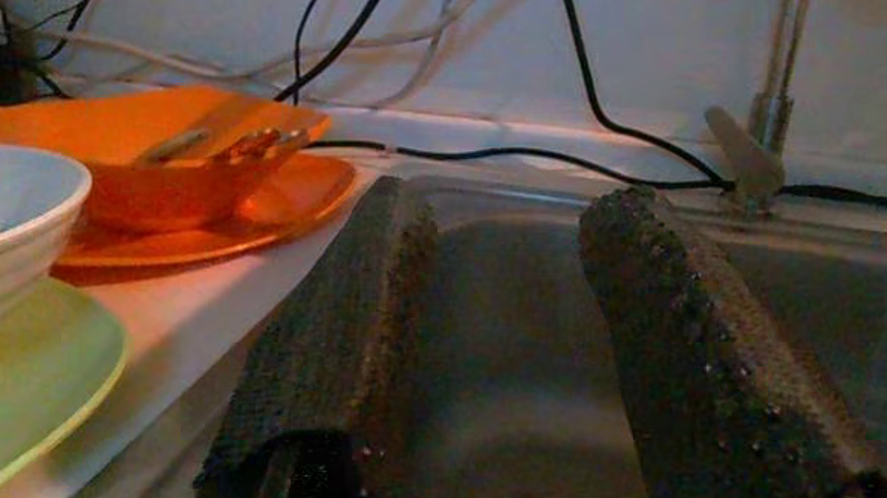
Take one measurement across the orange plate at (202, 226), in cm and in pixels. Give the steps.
Actual size ≈ 16.9 cm
Edge pixels: (77, 267), (353, 177)
Size in pixels = √((353 - 77)² + (267 - 177)²) = 290 px
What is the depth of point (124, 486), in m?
0.179
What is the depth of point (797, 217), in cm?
45.5
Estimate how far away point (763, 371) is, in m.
0.061
